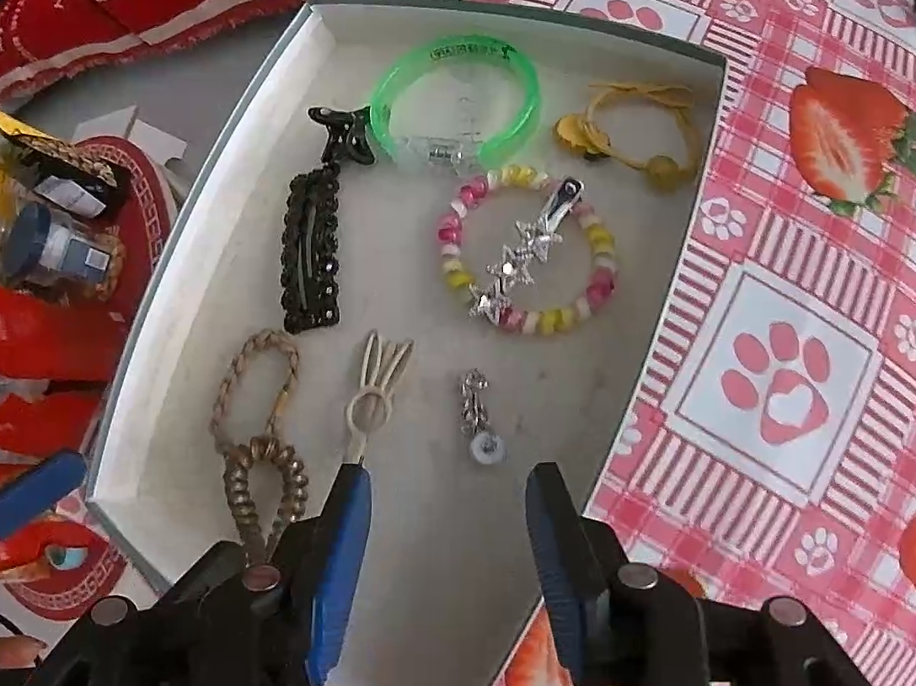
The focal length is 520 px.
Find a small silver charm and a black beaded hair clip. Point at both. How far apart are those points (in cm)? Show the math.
Small silver charm: pixel (484, 445), depth: about 18.8 cm
Black beaded hair clip: pixel (312, 206), depth: about 22.5 cm
Gap across the image: about 12.5 cm
Depth gap = 22.5 - 18.8 = 3.7 cm
Straight-line distance = sqrt(gap across the image^2 + depth gap^2) = sqrt(12.5^2 + 3.7^2) = 13.0 cm
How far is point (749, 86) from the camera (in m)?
0.18
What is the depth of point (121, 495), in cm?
23.0
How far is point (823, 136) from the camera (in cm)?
17.0
